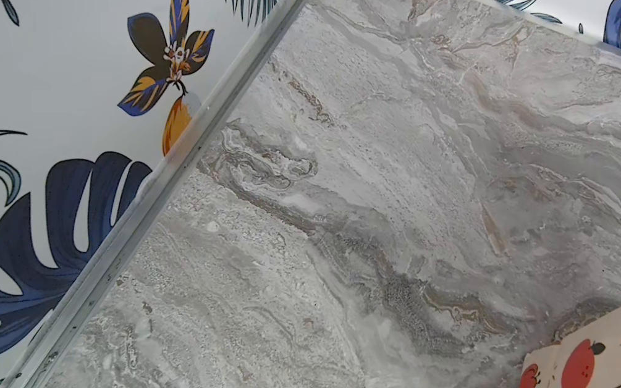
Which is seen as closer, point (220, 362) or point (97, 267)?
point (220, 362)

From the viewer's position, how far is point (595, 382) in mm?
199

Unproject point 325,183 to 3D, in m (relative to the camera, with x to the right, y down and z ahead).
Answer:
(0.018, -0.010, 0.413)

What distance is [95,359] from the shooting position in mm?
354

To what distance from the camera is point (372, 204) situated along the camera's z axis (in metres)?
0.399

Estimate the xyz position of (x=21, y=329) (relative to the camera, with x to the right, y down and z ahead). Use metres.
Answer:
(-0.234, 0.107, 0.384)

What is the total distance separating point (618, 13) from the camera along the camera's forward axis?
1.535 ft

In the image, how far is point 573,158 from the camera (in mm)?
407

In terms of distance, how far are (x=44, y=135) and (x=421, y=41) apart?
380 millimetres

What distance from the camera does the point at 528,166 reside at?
406 mm

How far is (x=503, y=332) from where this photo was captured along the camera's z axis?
334 millimetres

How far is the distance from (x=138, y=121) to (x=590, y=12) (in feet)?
1.755

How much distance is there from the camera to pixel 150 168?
46.5 centimetres

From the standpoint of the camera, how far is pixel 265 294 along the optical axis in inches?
14.44

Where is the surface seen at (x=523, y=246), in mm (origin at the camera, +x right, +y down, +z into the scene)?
(204, 47, 367)

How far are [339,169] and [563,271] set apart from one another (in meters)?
0.235

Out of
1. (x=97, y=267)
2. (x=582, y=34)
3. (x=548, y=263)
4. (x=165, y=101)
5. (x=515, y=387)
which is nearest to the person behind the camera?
(x=515, y=387)

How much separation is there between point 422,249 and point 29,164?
1.027ft

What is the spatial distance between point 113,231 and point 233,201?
0.408 feet

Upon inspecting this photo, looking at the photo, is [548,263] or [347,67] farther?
[347,67]

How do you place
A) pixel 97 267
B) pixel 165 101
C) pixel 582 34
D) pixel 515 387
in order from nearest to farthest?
pixel 515 387 → pixel 97 267 → pixel 165 101 → pixel 582 34

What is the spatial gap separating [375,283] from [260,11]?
1.204 feet

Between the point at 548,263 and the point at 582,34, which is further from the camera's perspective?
the point at 582,34
